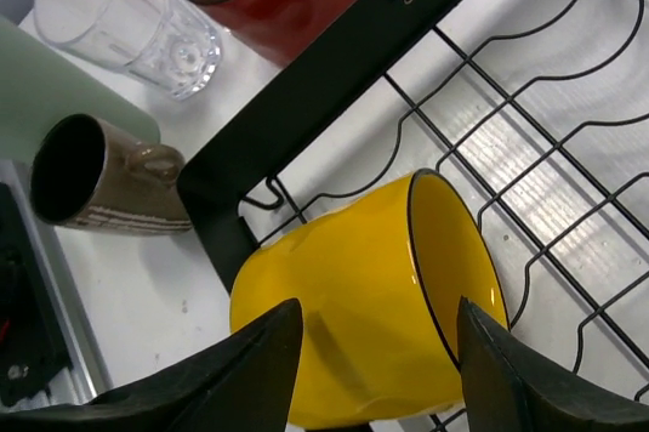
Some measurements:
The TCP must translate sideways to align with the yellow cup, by 0.1 centimetres right.
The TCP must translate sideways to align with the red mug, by 5.9 centimetres left.
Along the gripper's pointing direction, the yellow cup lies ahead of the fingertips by 0.9 centimetres.
